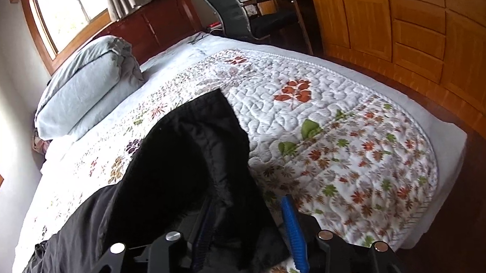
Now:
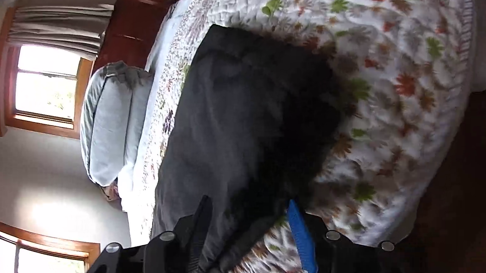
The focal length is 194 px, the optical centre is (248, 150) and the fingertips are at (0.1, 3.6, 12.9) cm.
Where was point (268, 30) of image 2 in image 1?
[273, 166]
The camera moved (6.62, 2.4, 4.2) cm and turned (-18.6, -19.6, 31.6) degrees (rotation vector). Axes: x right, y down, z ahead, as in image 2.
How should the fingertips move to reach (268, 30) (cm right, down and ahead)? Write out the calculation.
Match in image 1: (273, 166)
Lens distortion: large, but it has little effect on this depth
Corrected for the turn = (273, 166) rotated by (18.6, 19.6, -31.6) degrees = (333, 64)
Parallax in x = 333 − 268 = 65 px
Pixels from centre = 333 − 248 = 85 px
Depth = (focal length × move right − pixels from centre × move ahead) / parallax = (194 × 6.62 − 85 × 4.2) / 65 = (1284.28 − 357) / 65 = 927.28 / 65 = 14.3 cm
Right of the camera ≈ 1.6 cm
Down from the camera ≈ -10.4 cm
From the fingertips = (right, down, depth) − fingertips = (1.6, -10.4, 14.3) − (0.1, 3.6, 12.9) = (1.5, -14.0, 1.4) cm
Between the fingers? no
